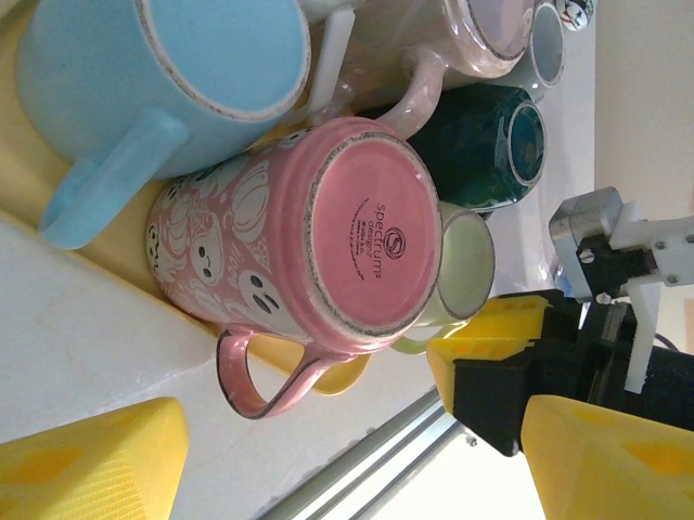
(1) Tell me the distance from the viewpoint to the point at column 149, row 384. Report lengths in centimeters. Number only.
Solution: 21.9
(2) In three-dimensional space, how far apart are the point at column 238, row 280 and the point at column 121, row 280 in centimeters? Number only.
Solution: 8.6
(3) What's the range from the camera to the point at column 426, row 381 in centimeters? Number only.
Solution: 38.9
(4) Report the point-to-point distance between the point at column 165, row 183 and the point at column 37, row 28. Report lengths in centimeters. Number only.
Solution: 7.8
